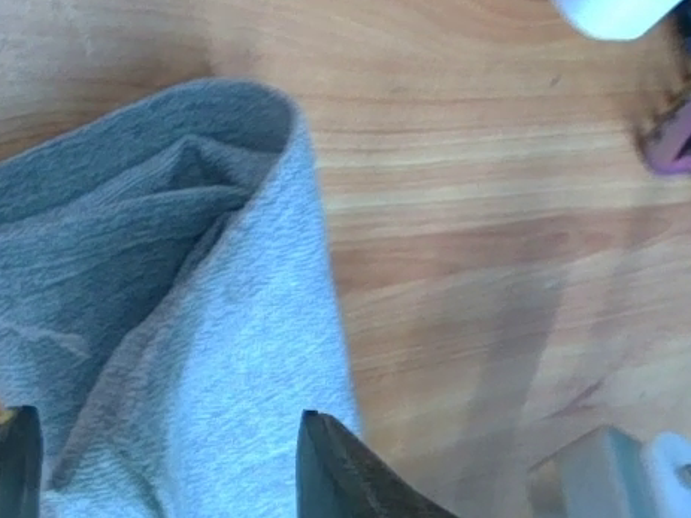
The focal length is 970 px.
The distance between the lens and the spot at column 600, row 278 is 31.7 cm.
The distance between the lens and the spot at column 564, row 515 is 22.6 cm.
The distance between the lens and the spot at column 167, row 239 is 17.4 cm.
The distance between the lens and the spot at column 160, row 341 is 16.7 cm.
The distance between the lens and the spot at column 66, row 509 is 17.3 cm.
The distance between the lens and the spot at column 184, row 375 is 17.3 cm.
